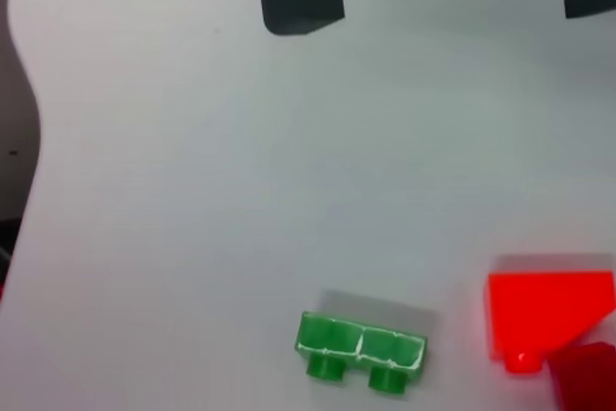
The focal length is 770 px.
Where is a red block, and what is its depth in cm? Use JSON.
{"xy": [539, 311], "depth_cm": 19.7}
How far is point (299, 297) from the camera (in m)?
0.207
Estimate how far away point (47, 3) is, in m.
0.244
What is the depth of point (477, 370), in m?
0.200
